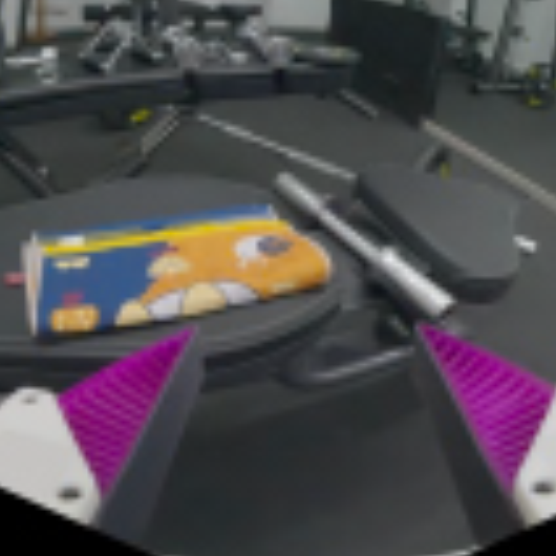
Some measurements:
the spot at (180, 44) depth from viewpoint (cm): 100.6
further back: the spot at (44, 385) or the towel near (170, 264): towel near (170, 264)
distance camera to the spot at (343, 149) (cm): 226.0
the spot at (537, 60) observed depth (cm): 397.9
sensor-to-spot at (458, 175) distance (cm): 220.8
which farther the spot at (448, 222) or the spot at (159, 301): spot at (448, 222)
